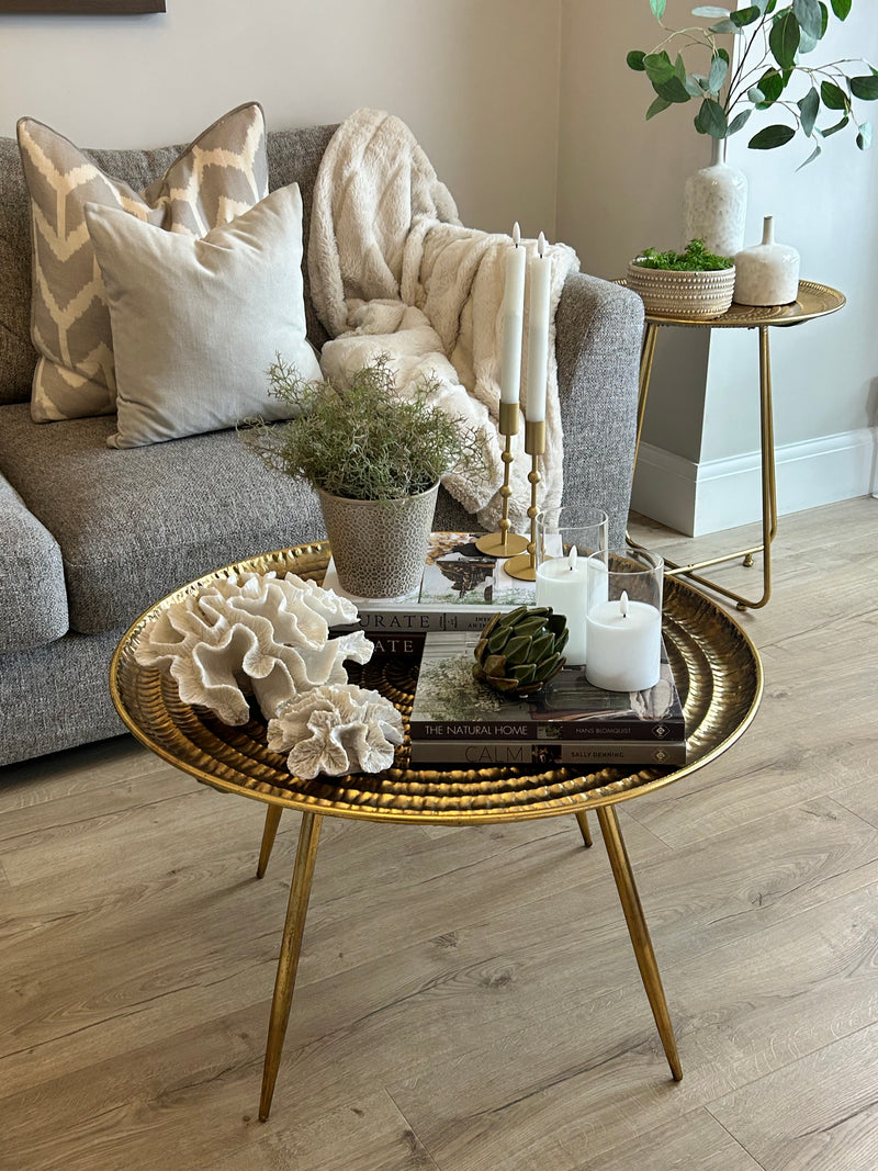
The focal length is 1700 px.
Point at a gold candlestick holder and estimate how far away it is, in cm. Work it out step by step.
Pixel: (533, 476)
Endpoints: (524, 581), (541, 419)
Size in pixels = sqrt((541 - 524)^2 + (581 - 419)^2) = 163 px
Physical size ≈ 18.3 cm
Depth = focal length * physical size / size in pixels = 1700 * 18.3 / 163 = 190.9 cm
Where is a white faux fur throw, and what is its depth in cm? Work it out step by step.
Pixel: (424, 295)
Endpoints: (339, 126), (526, 530)
Size in pixels = sqrt((526 - 339)^2 + (530 - 126)^2) = 445 px
Physical size ≈ 75.7 cm
Depth = focal length * physical size / size in pixels = 1700 * 75.7 / 445 = 289.2 cm
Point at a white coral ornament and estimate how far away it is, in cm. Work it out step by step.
Pixel: (251, 643)
Endpoints: (137, 654), (362, 631)
Size in pixels = sqrt((362 - 137)^2 + (654 - 631)^2) = 226 px
Physical size ≈ 23.1 cm
Depth = focal length * physical size / size in pixels = 1700 * 23.1 / 226 = 173.8 cm
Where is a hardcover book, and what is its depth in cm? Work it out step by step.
Pixel: (538, 711)
Endpoints: (416, 693), (683, 720)
Size in pixels = sqrt((683 - 416)^2 + (720 - 693)^2) = 268 px
Physical size ≈ 26.4 cm
Depth = focal length * physical size / size in pixels = 1700 * 26.4 / 268 = 167.5 cm
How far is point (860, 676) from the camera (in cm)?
267.6
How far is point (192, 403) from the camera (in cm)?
257.2
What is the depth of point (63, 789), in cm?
238.4
